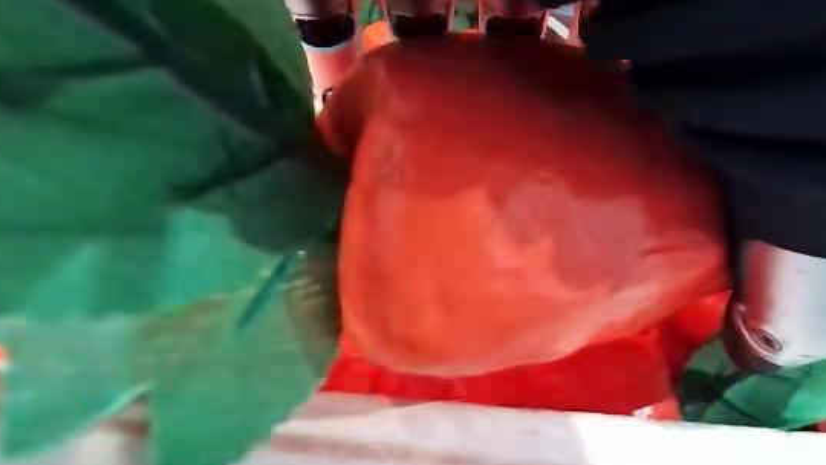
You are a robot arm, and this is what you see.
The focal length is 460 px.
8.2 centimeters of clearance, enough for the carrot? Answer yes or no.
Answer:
yes
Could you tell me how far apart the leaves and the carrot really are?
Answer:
about 5.2 centimeters
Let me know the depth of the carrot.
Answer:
about 7.6 centimeters
